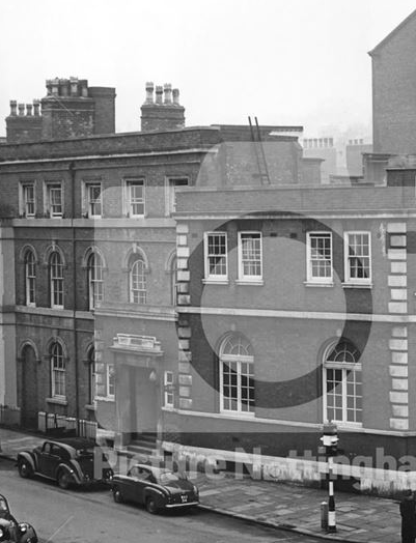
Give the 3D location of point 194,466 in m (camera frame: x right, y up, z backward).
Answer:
(-0.48, -6.93, -40.67)

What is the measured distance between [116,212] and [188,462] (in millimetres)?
11044

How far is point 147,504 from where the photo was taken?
35723 mm

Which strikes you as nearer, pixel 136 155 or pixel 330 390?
pixel 330 390

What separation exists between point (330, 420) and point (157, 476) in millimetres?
5890

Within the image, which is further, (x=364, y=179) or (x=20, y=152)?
(x=20, y=152)

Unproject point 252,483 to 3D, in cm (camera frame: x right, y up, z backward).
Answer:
(150, -717, -3867)

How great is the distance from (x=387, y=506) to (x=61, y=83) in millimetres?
26961

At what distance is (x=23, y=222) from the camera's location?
51.3 metres

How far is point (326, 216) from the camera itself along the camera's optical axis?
121ft

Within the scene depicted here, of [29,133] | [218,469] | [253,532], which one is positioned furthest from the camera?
[29,133]

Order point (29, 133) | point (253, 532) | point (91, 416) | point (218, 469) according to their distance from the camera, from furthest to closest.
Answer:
1. point (29, 133)
2. point (91, 416)
3. point (218, 469)
4. point (253, 532)

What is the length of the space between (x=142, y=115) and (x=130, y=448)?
14744 millimetres

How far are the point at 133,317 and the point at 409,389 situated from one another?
493 inches

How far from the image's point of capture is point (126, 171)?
45.9m

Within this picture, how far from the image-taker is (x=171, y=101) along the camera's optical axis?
50115 mm

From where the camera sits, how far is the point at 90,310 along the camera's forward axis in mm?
47698

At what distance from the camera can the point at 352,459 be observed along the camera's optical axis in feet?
121

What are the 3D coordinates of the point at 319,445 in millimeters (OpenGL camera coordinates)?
(3641, -5707, -37536)

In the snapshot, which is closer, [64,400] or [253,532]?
[253,532]

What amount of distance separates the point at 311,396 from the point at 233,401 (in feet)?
10.8

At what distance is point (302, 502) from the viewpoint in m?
35.8

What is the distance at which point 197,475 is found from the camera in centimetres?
4025
